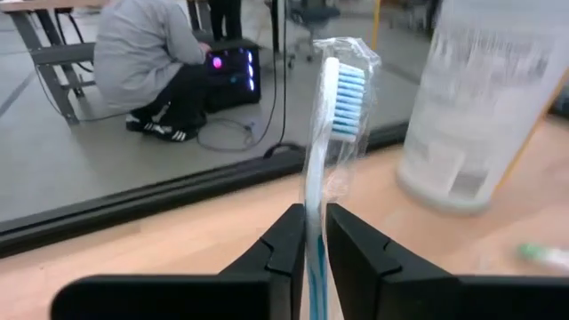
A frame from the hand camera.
Operator: is the camera less than 1 meter away from the surface at (132, 164)
Reply YES or NO.
Robot: NO
Operator: Estimate depth: the surface at (386, 60).
Robot: 3.4 meters
Operator: How far off is the surface at (492, 72) from whoever took this picture?
Robot: 0.2 meters
Operator: Which is closest to the camera between the surface at (165, 130) and the surface at (388, 248)?
Robot: The surface at (388, 248)
Operator: Length of the straight line joining the surface at (165, 130) and the surface at (132, 164)?
Robot: 0.3 meters
